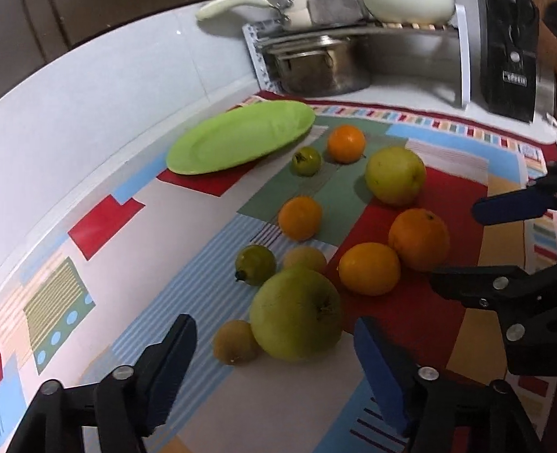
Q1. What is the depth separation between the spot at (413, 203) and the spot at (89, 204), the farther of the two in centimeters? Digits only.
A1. 12.1

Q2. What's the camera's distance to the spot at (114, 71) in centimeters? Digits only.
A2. 31.5

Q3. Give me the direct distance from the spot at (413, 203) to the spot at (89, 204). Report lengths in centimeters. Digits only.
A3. 40.8

